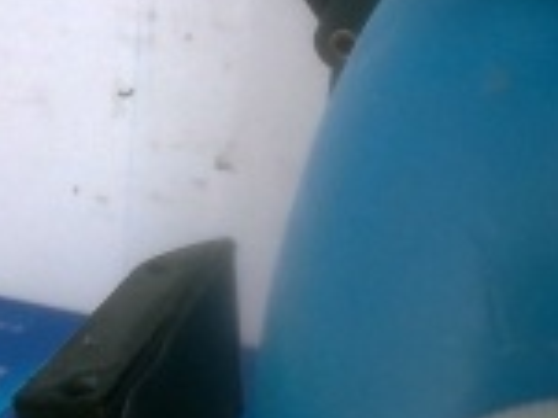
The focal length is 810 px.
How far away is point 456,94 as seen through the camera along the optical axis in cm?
7.8

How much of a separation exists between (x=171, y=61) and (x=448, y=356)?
0.293m

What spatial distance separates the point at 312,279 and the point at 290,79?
0.246 meters

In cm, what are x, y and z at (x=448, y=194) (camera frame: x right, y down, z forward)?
(1.7, -0.1, 7.8)

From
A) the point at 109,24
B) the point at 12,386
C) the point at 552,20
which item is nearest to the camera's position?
the point at 552,20

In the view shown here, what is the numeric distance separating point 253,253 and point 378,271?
0.271 m

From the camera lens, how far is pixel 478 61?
0.253ft

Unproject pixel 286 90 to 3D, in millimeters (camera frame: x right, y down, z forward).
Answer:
(5, -47, 329)

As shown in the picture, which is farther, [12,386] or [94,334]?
[12,386]

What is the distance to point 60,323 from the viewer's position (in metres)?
0.371

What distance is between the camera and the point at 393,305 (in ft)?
0.265

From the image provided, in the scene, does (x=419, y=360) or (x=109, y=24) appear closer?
(x=419, y=360)

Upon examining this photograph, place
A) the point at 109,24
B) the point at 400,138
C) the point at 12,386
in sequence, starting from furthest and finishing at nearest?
the point at 109,24, the point at 12,386, the point at 400,138

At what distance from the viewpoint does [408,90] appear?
3.26 inches

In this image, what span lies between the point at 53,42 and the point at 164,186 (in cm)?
7.3

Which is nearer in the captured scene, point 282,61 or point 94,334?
point 94,334

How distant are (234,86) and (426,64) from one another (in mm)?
258

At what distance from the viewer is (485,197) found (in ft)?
0.235

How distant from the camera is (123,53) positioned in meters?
0.345

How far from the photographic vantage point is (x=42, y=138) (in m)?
0.366

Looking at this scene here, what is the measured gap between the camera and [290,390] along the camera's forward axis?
89 millimetres

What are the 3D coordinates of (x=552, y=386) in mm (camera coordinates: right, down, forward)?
(21, 13, 57)

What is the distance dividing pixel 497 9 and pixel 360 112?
19mm
